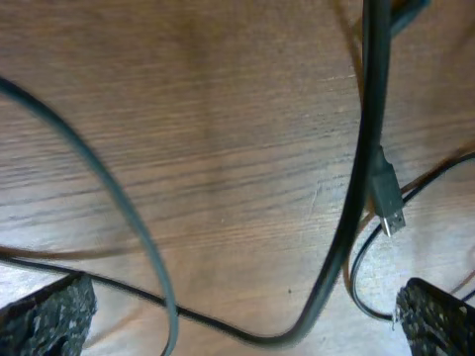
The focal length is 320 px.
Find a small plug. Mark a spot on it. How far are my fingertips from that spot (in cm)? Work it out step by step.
Where the fingertips would meet: at (251, 292), depth ≈ 9.5 cm
Small plug: at (384, 182), depth ≈ 16.6 cm
Forward = object depth − fingertip depth = 16.6 − 9.5 = 7.1 cm
Right of the fingertips ≈ 6.8 cm
Down from the fingertips ≈ -3.2 cm
Total distance = √(forward² + right² + down²) = √(7.1² + 6.8² + (-3.2)²) = 10.3 cm
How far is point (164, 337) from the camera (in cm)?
19.4
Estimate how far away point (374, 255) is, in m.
0.195
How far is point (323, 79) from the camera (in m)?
0.140
